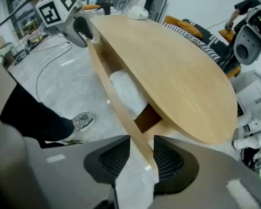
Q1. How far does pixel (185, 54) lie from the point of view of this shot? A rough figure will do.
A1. Pixel (185, 54) sits 182mm from the camera.

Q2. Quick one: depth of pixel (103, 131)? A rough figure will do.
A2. From where the picture was taken, pixel (103, 131) is about 490mm away.

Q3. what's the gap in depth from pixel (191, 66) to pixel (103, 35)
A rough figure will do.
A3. The distance from the camera to pixel (103, 35) minus the distance to pixel (191, 66) comes out to 29mm.

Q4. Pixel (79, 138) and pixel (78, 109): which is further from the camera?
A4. Comparing pixel (78, 109) and pixel (79, 138), the more distant object is pixel (78, 109).

